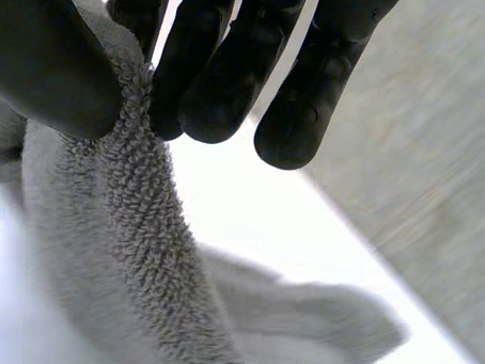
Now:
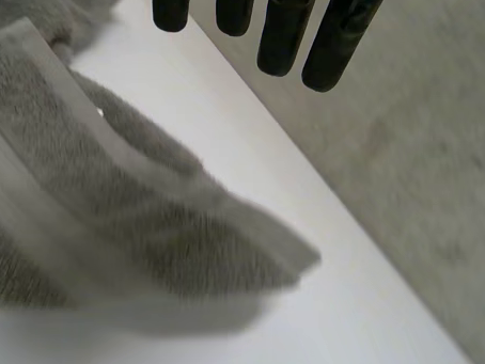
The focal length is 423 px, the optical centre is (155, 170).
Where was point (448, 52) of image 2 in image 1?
out of view
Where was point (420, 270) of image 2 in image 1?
out of view
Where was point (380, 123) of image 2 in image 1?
[447, 204]
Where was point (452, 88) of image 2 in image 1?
out of view
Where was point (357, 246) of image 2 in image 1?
[438, 347]
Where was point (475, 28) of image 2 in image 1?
out of view
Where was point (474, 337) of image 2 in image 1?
out of view
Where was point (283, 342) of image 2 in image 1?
out of view
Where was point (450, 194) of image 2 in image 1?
out of view
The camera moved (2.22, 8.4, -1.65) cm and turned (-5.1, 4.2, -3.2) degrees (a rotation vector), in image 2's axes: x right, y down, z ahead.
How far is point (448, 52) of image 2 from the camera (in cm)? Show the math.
Same point in image 1: out of view, so can't triangulate
Depth by eye ~ 55.7 cm
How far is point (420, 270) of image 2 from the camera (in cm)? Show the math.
Same point in image 1: out of view, so can't triangulate
Depth by eye ~ 56.9 cm
